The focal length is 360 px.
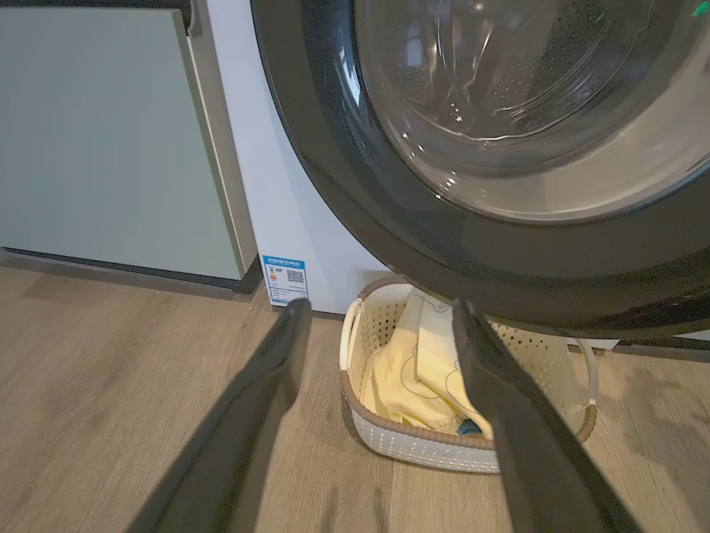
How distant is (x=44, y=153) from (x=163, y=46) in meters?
0.28

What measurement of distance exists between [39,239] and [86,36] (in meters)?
0.43

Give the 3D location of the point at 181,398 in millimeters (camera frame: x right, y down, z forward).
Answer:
(-273, 209, 594)

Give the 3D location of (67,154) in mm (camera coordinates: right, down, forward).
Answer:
(-394, -154, 509)

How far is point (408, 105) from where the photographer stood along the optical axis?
1.255ft

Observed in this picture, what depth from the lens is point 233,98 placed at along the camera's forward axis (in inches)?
16.02

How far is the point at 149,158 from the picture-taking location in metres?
0.49

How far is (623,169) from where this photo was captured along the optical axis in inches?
15.05

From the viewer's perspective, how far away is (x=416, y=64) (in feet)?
1.17

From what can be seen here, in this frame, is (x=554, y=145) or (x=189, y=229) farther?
(x=189, y=229)

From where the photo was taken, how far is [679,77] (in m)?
0.31

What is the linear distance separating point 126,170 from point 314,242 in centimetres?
27.4

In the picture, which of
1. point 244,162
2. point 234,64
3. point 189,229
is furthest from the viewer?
point 189,229

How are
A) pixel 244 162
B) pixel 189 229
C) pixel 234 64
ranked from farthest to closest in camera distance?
pixel 189 229, pixel 244 162, pixel 234 64

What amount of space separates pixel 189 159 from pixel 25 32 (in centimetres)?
21.1

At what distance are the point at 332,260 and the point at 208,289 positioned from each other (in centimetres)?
33.0

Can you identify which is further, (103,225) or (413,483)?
(103,225)

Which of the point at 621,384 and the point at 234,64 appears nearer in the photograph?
the point at 234,64

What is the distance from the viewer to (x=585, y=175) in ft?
1.31

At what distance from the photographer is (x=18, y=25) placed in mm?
390

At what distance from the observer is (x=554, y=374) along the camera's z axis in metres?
0.47

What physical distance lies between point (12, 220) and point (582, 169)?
88.3cm

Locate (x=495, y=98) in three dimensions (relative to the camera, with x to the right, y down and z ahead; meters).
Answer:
(0.151, -0.181, 0.373)
